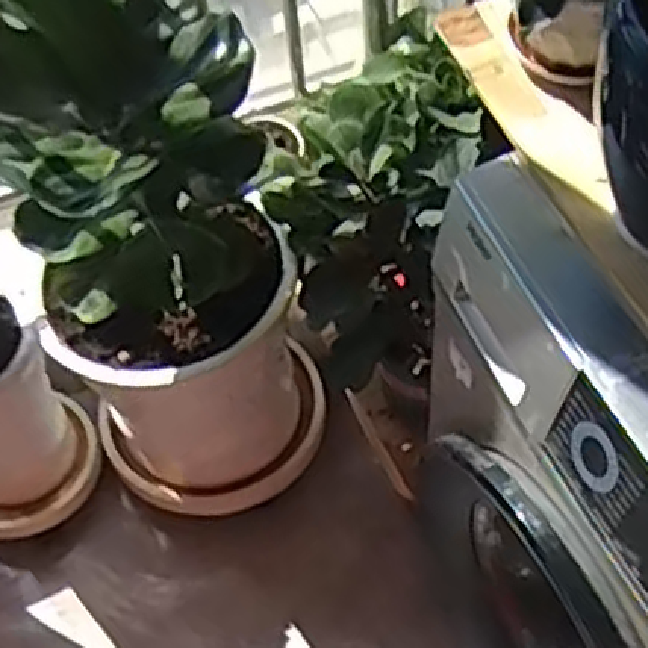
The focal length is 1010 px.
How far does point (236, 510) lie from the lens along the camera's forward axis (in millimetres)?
1569

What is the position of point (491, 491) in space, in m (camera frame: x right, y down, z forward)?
(0.148, 0.148, 0.880)

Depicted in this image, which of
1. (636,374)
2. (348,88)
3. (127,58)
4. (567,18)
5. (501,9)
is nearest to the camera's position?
(636,374)

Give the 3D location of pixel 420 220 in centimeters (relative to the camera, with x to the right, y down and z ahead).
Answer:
(11.1, -11.6, 116.9)

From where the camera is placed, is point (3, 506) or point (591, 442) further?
point (3, 506)

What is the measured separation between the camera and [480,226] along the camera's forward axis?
31.79 inches

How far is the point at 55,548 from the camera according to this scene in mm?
1583

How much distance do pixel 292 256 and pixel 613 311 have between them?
0.64 metres

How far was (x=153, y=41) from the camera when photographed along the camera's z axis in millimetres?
1208

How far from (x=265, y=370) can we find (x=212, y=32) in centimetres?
55.5

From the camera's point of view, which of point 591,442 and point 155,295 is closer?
point 591,442

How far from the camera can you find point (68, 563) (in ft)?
5.19

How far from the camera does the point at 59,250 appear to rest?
1161mm

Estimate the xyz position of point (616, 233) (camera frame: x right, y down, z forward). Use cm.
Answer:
(23.2, -7.1, 79.4)

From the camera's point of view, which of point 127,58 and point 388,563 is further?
point 388,563

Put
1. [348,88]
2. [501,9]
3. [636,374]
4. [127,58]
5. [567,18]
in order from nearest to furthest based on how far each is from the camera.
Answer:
[636,374]
[567,18]
[501,9]
[127,58]
[348,88]

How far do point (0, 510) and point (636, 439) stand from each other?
3.697 ft

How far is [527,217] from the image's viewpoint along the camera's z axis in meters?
0.80

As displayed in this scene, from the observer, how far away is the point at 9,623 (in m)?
1.59

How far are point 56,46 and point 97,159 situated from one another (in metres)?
0.12

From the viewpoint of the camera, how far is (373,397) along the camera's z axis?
1397mm

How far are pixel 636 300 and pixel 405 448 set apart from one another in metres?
0.66

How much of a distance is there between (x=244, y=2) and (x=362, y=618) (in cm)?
97.7
